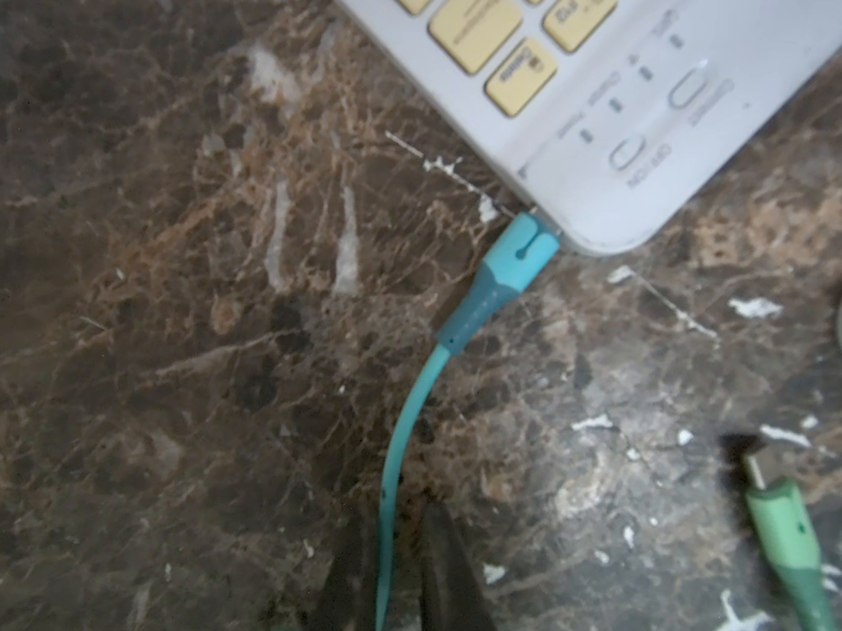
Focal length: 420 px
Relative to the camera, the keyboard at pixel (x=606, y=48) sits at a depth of 8.6 cm.
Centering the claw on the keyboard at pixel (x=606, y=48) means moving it 4.3 cm to the right and 9.1 cm up.
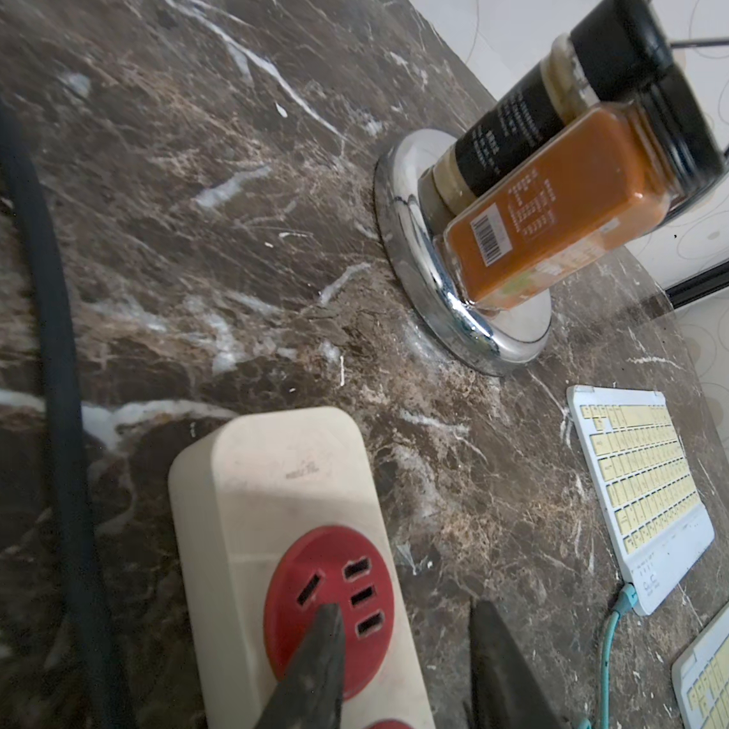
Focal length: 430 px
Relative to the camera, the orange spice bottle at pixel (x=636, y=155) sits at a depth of 15.6 cm.
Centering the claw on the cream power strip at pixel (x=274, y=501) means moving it 3.1 cm to the left and 1.7 cm up.
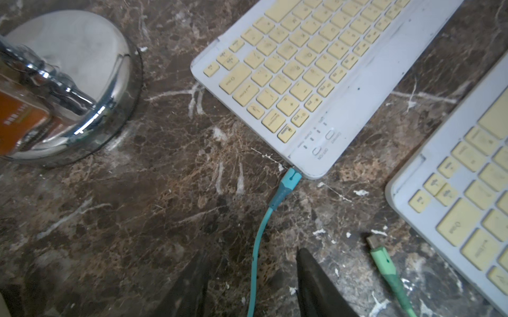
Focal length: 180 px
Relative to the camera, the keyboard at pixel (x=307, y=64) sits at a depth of 15.6 cm.
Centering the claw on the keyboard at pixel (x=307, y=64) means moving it 4.9 cm to the right and 8.7 cm up.
